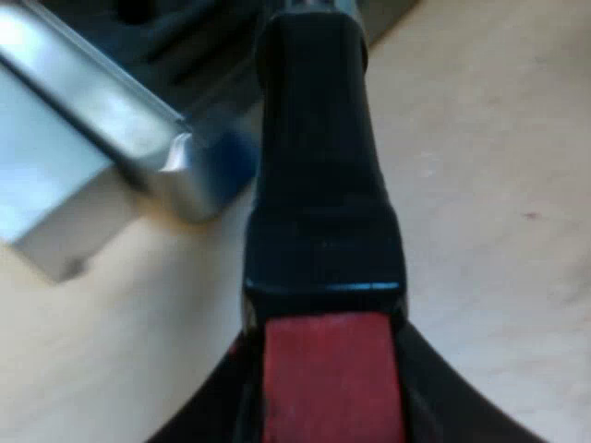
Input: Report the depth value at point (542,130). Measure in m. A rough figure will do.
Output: Around 0.31m.
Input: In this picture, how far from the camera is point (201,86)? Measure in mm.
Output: Around 238mm.
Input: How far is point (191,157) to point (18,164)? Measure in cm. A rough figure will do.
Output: Around 7cm.
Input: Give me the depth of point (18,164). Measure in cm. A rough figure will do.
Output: Around 22cm.
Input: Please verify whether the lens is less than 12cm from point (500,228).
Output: No.
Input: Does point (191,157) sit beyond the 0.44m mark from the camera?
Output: No.
